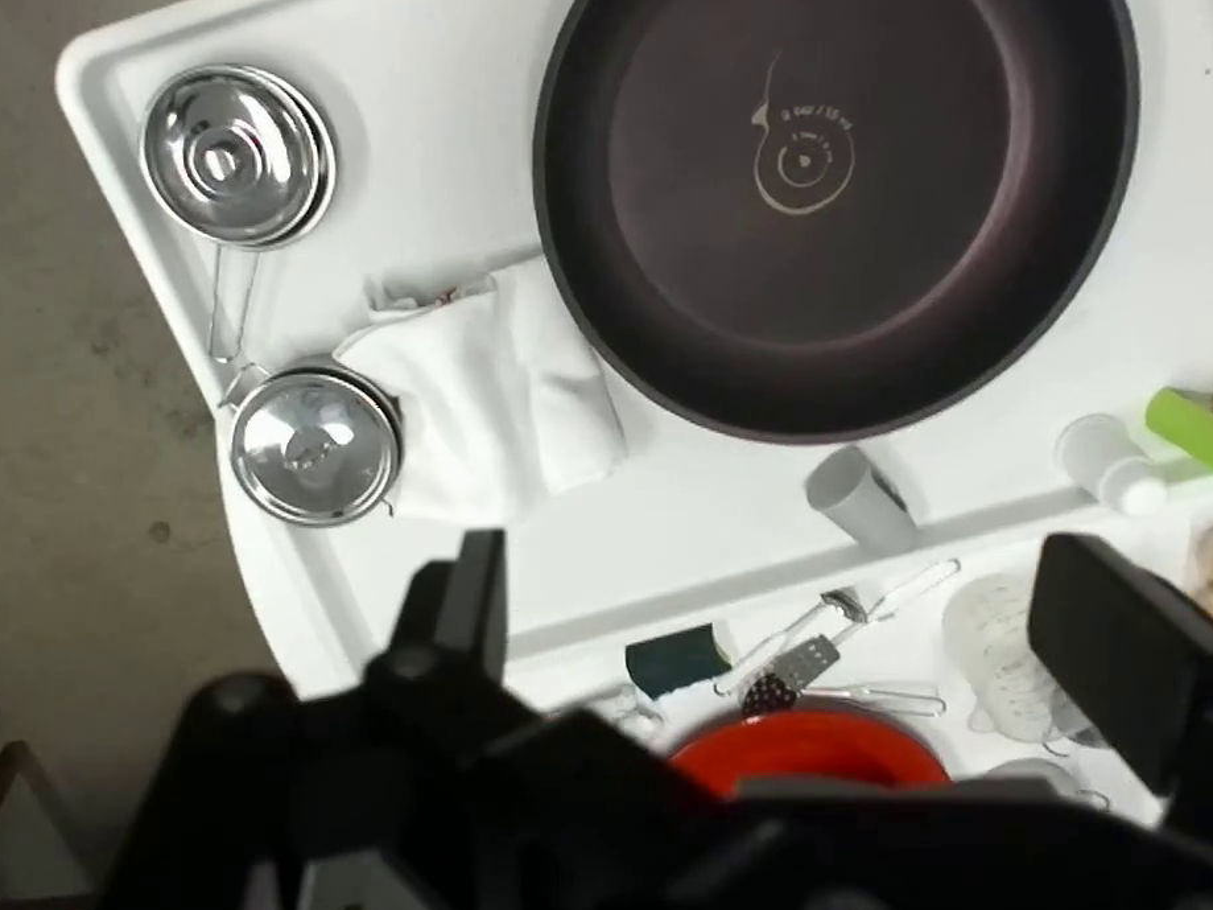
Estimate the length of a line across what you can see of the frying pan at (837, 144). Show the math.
True size ≈ 29.8 cm
Edge pixels: (537, 210), (1115, 210)
Size in the image = 1115 - 537 = 578 px
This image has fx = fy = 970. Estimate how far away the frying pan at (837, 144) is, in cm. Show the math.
Depth = focal length · true size / size in the image = 970 · 29.8 / 578 = 50.0 cm
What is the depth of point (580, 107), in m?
0.519
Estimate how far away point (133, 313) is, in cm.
136.2
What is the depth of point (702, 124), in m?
0.545
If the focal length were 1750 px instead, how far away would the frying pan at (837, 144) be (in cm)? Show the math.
Depth = focal length · true size / size in the image = 1750 · 29.8 / 578 = 90.2 cm
